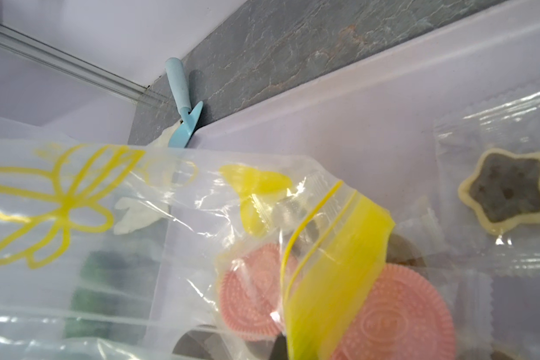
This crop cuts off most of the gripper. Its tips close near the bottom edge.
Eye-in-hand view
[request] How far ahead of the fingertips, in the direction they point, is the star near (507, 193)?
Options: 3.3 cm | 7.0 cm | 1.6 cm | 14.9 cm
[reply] 3.3 cm
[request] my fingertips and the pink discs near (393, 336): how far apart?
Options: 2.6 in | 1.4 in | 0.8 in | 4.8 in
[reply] 1.4 in
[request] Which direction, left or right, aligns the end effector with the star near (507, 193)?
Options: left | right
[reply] right
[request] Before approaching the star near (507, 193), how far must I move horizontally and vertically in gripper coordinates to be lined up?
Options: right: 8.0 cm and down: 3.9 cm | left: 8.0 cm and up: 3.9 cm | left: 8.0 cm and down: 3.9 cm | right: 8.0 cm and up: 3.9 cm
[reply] right: 8.0 cm and up: 3.9 cm
